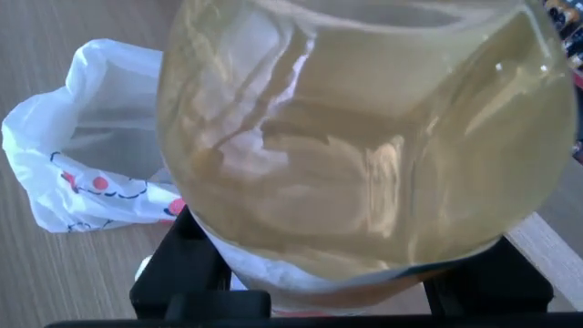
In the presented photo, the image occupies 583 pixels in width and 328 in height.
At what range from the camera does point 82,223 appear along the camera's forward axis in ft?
0.994

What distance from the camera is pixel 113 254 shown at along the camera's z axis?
313mm

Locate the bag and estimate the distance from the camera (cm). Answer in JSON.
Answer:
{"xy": [82, 173], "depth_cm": 28.5}

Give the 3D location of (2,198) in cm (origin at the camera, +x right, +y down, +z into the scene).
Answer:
(-29.4, 3.7, 29.8)

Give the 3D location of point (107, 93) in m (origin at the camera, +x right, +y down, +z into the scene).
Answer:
(-0.246, -0.091, 0.392)

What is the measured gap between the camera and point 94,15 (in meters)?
0.521

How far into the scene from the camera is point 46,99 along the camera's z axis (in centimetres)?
30.3

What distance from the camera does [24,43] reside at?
42.1 cm

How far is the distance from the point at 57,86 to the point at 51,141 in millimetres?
155

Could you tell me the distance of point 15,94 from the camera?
0.370 meters

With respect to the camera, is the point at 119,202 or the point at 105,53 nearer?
the point at 119,202

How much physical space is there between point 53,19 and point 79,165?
0.344 m

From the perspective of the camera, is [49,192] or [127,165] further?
[127,165]

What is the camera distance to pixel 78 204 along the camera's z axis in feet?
0.941

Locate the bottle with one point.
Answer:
[365,156]

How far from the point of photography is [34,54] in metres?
0.418

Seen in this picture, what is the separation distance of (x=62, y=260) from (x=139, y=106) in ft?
0.718

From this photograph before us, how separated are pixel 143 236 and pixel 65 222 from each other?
7.6 cm
